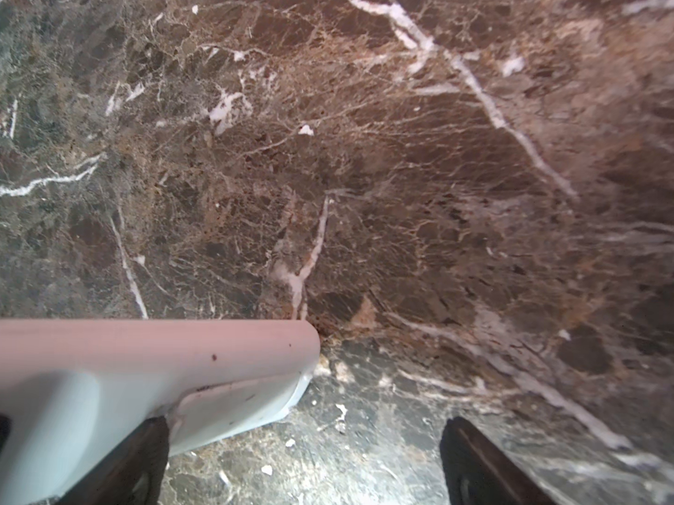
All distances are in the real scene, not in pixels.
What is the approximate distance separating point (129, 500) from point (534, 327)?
5.85 inches

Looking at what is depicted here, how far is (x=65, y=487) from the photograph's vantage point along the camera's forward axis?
7.4cm

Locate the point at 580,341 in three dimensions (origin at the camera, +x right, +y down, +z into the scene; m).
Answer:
(0.094, 0.032, 0.133)

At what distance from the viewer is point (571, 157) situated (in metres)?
0.141

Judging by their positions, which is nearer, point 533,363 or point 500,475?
point 500,475

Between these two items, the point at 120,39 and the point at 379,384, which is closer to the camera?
the point at 379,384

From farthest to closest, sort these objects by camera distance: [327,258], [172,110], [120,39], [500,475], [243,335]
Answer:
[120,39], [172,110], [327,258], [243,335], [500,475]

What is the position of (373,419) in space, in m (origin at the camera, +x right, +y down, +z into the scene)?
(0.016, 0.075, 0.151)

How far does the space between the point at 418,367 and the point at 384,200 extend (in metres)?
0.076

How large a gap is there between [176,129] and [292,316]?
0.497 ft

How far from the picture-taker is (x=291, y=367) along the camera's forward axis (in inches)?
5.25

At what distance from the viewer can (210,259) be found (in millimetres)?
189

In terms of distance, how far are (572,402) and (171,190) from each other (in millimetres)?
238

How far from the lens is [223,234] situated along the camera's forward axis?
0.619 feet

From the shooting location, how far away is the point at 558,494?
0.129 metres

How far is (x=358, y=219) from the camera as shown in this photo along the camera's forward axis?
16.5 centimetres

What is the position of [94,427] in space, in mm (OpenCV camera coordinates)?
(-63, 42, 73)

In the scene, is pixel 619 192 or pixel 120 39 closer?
pixel 619 192

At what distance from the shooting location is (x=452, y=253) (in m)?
0.150

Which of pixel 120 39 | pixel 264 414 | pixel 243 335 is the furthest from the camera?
pixel 120 39

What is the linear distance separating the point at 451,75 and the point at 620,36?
6.2 centimetres

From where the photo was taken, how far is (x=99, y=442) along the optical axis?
76 mm

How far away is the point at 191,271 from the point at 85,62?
0.220 meters
